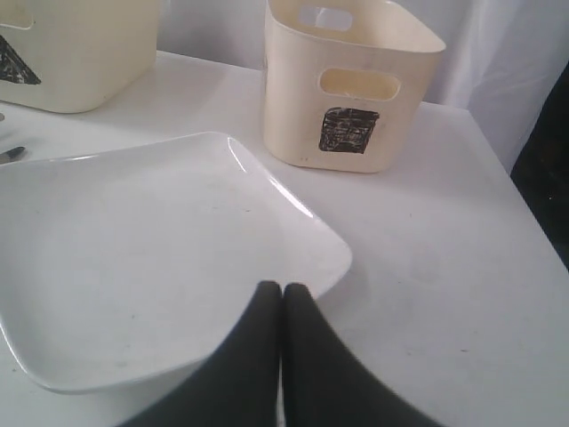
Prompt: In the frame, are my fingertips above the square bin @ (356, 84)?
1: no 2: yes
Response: 1

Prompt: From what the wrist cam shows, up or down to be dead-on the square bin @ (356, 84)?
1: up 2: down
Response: 1

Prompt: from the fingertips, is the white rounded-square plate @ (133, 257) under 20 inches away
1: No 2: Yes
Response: 2

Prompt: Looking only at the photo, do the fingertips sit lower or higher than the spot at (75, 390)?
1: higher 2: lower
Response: 1

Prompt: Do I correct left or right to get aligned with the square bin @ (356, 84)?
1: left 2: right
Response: 2

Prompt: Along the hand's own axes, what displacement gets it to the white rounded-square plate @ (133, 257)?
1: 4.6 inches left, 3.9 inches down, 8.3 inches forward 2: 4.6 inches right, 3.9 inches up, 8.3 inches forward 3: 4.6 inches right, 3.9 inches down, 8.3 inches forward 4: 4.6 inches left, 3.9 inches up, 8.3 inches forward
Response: 1

